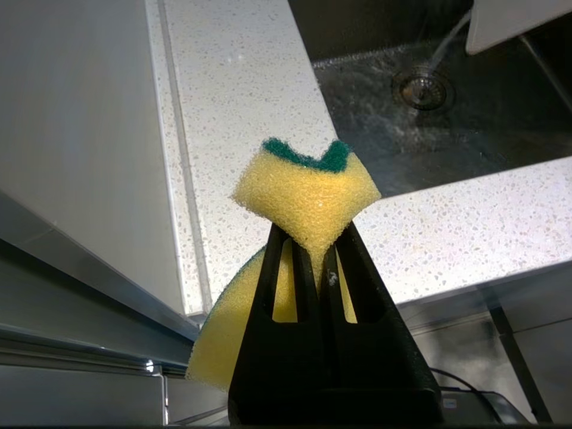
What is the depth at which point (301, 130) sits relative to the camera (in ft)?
1.304

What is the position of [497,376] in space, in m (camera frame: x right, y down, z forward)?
(0.604, 0.461, 1.093)

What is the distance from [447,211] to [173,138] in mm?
265

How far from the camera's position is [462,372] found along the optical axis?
1101 mm

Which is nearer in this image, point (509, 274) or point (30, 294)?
point (30, 294)

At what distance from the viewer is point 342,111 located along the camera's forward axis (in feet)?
2.267

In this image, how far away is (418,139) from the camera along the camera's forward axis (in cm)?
66.3

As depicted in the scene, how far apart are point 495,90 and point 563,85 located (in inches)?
4.16

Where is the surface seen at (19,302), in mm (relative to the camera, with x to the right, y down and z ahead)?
(-109, 36, 155)

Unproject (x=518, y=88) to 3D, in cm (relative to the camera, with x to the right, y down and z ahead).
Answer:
(42.2, -22.9, 70.4)

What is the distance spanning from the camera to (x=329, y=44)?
0.711 m

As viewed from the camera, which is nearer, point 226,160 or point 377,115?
point 226,160

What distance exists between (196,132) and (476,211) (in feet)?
0.928

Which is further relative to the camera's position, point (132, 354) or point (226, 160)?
point (226, 160)

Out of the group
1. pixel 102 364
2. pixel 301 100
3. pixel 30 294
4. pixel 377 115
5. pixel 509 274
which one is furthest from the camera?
pixel 377 115

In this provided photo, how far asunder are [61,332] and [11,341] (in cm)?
2.3

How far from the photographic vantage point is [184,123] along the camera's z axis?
401mm

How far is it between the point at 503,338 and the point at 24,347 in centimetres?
122.6

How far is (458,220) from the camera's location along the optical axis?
0.355 metres

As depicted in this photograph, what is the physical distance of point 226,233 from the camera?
1.149ft

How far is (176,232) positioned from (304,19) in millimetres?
506

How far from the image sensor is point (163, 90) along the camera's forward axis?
40.6 cm

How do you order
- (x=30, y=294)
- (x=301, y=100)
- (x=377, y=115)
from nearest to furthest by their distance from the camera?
(x=30, y=294) < (x=301, y=100) < (x=377, y=115)
